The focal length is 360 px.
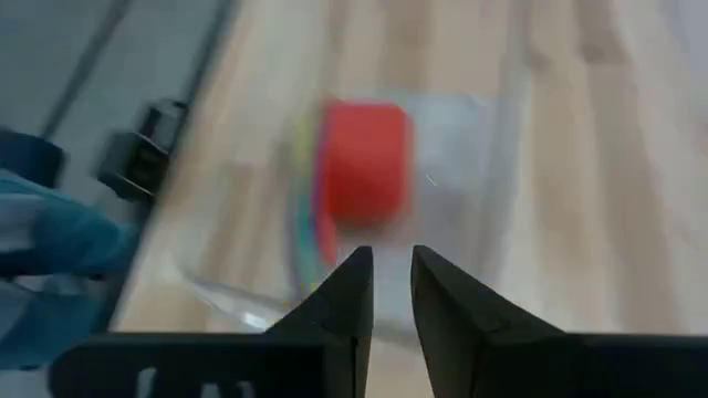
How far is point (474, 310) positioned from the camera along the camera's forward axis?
0.220 feet

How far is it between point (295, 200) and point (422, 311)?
227 mm

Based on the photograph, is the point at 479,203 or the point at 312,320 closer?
the point at 312,320

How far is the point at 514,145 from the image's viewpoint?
29.2 cm

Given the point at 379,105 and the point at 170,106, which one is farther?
the point at 170,106

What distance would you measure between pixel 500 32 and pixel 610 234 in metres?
0.208

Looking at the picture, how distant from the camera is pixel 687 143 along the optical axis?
26.9 centimetres

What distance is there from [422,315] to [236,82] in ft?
1.143

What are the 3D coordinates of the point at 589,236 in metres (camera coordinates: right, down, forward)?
(0.165, 0.025, 0.255)

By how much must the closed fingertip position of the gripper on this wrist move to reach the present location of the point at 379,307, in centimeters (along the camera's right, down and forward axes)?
(0.5, 5.9, 15.0)

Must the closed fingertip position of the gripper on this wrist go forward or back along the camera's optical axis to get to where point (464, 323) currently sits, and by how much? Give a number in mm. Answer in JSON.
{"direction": "back", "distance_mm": 44}

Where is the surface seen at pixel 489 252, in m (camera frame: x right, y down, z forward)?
(0.096, 0.038, 0.262)

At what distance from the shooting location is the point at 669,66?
0.297m

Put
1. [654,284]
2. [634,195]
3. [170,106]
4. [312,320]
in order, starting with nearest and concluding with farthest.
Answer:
1. [312,320]
2. [654,284]
3. [634,195]
4. [170,106]

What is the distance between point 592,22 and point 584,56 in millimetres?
42

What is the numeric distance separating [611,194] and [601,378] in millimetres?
282

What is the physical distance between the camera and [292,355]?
34 mm

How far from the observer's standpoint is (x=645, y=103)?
0.943 ft

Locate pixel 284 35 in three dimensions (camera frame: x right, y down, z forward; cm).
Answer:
(-7.9, -17.7, 38.6)

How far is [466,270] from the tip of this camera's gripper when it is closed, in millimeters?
169

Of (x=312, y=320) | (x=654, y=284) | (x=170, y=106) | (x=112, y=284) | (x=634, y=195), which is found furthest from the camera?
(x=170, y=106)

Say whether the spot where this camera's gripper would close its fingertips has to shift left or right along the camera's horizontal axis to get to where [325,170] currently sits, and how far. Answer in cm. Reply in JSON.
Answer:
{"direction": "left", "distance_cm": 3.1}

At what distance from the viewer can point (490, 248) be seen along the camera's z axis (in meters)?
0.263

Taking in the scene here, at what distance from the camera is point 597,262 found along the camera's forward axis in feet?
0.811

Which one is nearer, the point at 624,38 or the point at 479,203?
the point at 479,203

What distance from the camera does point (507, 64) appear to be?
1.064 ft

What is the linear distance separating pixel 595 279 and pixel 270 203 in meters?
0.250
